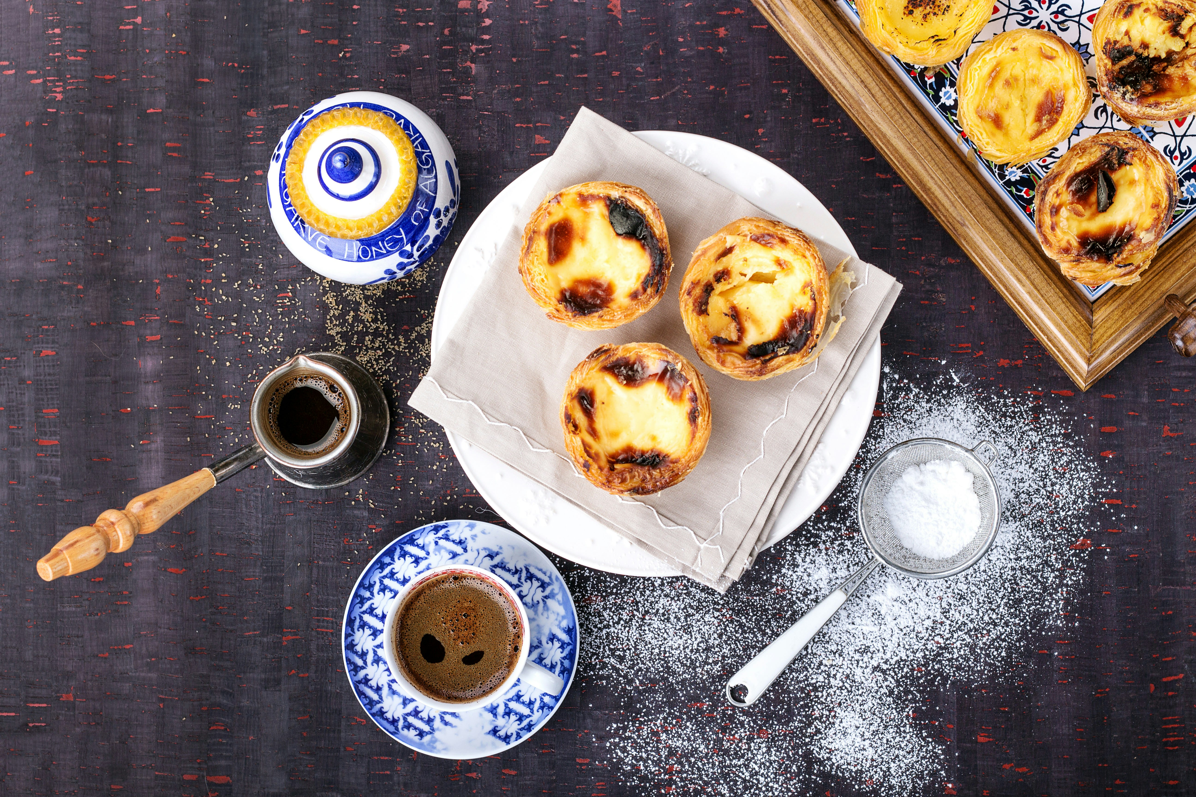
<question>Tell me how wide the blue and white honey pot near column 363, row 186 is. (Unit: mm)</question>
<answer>90</answer>
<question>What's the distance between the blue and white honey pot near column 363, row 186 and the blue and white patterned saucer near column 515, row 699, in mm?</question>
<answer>264</answer>
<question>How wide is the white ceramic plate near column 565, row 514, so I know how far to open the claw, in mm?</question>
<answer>211</answer>
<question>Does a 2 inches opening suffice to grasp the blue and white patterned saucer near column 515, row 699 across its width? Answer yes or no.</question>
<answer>No.</answer>
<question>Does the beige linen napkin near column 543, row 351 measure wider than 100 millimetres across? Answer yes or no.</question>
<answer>Yes.</answer>
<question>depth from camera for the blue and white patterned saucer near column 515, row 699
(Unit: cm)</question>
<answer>43.7</answer>
